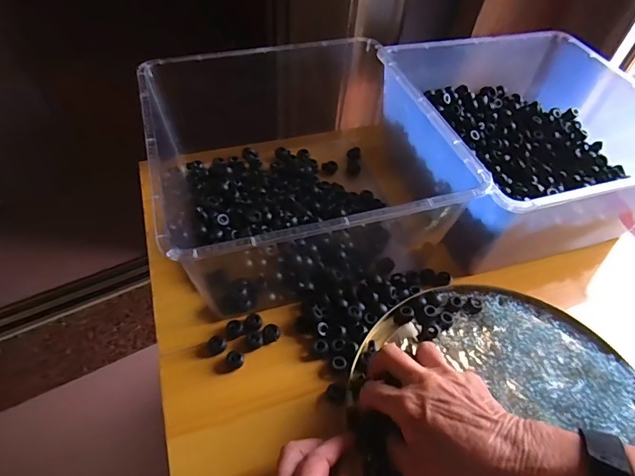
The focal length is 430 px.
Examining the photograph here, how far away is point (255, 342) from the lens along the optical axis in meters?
0.429

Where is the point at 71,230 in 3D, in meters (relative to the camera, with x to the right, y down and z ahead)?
(-0.783, -0.023, 1.355)

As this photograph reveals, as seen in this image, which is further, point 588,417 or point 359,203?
point 359,203

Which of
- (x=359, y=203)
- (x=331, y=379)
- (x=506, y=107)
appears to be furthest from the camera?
(x=506, y=107)

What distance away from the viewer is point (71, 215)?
4.460 ft

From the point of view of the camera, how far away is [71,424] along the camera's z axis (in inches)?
43.75

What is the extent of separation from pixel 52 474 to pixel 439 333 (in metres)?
1.136

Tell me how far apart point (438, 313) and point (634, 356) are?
1.252 m

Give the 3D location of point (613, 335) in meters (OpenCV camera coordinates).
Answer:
(0.939, 0.309, 1.348)

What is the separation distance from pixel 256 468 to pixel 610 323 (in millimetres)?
1392

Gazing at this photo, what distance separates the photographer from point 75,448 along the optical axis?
1.118m

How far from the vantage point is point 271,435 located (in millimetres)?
386

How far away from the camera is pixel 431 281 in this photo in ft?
1.602

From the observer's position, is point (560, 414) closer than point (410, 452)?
No

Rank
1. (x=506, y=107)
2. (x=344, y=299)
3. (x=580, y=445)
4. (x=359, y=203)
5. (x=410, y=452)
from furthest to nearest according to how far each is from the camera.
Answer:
(x=506, y=107)
(x=359, y=203)
(x=344, y=299)
(x=410, y=452)
(x=580, y=445)

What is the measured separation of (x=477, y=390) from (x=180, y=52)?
607 mm

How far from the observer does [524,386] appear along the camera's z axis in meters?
0.411

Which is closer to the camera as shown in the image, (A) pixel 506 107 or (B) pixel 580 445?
(B) pixel 580 445

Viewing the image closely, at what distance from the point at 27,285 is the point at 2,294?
0.070m

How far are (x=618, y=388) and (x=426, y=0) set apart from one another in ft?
1.854

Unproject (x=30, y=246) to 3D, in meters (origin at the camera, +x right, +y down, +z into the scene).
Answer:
(-0.845, 0.025, 1.255)

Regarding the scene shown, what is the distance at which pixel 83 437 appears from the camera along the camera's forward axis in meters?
1.131

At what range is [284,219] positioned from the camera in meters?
0.493
